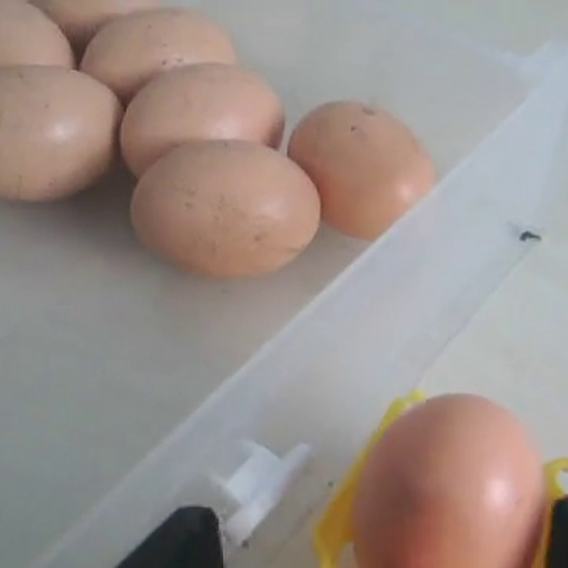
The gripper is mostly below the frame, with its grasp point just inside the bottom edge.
<question>you're the gripper. is the brown egg at (30, 131) less than 50cm from your fingertips? True or false?</question>
<answer>true</answer>
